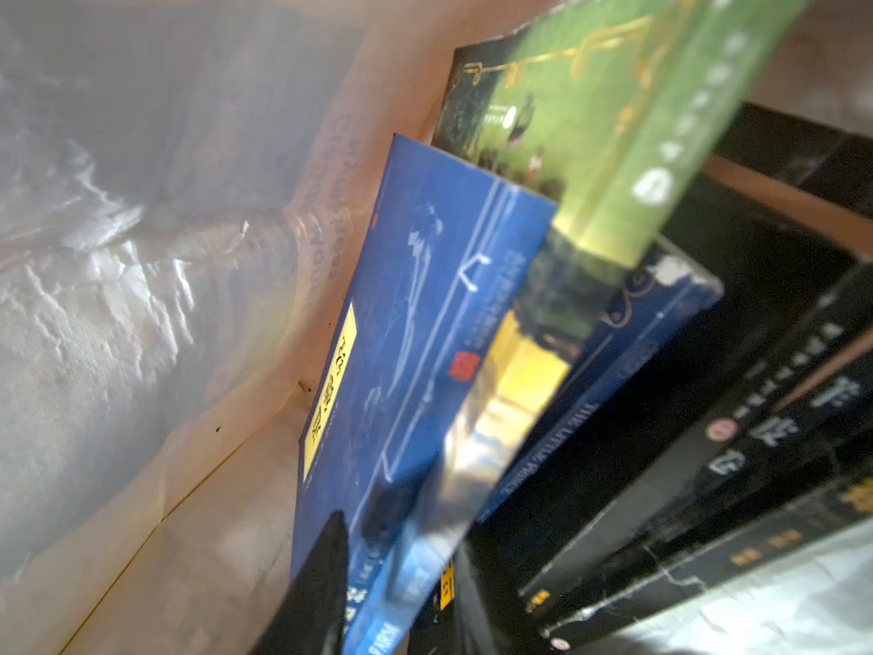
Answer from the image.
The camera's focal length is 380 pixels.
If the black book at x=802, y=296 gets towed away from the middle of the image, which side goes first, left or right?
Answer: right
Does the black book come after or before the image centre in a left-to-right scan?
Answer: after
